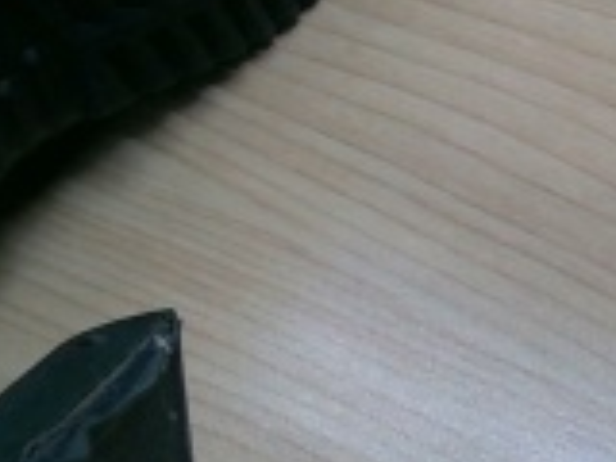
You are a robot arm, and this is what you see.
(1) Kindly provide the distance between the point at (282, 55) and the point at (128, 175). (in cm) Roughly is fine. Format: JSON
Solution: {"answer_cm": 4}
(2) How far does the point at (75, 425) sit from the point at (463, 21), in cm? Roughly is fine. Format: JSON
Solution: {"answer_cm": 14}
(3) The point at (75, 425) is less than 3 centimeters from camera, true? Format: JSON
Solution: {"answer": false}
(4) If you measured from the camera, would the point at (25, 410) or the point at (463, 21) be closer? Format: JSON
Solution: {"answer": "point at (25, 410)"}
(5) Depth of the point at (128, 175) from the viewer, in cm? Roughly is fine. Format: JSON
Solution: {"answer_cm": 18}
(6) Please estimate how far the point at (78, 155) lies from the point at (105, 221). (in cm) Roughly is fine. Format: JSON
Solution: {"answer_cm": 2}
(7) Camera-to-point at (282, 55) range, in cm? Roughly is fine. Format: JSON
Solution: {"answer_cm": 19}
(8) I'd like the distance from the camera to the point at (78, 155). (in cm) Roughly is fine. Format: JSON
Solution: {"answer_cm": 19}
